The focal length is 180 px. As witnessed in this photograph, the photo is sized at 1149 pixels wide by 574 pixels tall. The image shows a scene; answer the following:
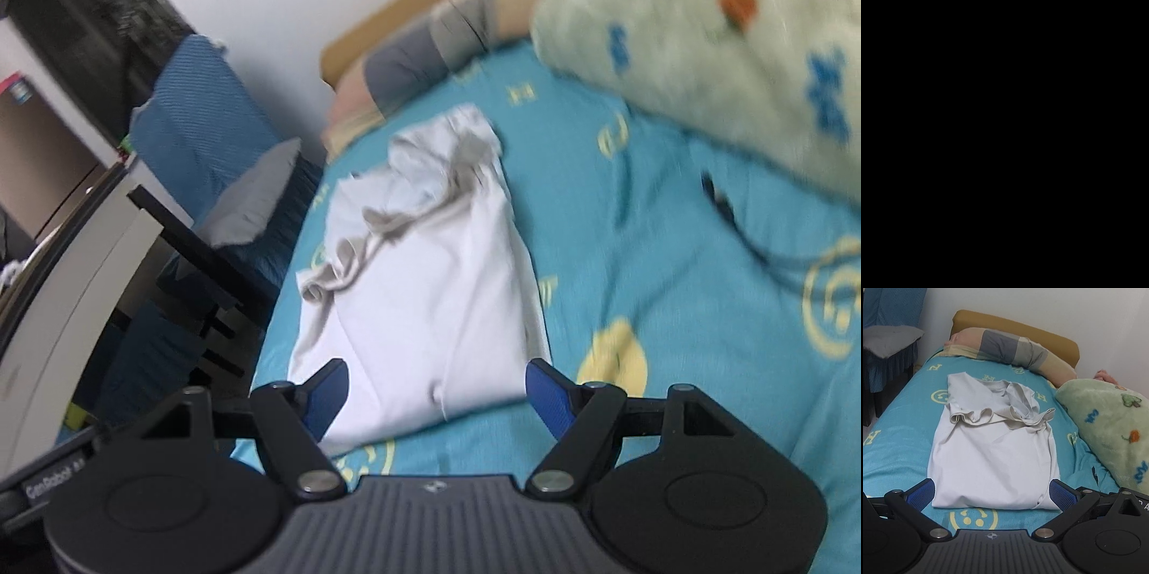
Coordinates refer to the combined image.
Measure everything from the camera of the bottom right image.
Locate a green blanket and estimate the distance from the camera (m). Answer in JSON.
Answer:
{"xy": [1118, 433], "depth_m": 0.460}

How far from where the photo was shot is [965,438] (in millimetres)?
353

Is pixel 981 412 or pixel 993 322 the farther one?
pixel 993 322

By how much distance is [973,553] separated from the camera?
0.158 feet

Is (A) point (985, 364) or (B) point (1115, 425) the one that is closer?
(B) point (1115, 425)

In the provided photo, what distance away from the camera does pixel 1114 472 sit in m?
0.451

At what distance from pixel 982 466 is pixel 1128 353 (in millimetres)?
1398

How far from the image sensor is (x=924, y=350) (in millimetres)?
1151

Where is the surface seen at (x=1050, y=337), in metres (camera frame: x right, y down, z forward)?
(0.304, -0.619, 1.056)

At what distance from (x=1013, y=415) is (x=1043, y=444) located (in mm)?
92

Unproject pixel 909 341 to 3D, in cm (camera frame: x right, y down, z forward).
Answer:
(-49.6, -48.1, 76.7)

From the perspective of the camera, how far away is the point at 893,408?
1.292ft

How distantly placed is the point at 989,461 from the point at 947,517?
0.385ft

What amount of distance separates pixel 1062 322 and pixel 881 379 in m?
1.178

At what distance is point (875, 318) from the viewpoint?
2.642 feet

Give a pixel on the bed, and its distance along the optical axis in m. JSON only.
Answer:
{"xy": [889, 457], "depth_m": 0.278}

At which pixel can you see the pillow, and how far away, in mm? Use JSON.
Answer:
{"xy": [1010, 350], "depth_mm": 770}

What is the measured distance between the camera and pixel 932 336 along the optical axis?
108.6 centimetres

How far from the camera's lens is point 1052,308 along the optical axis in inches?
39.02
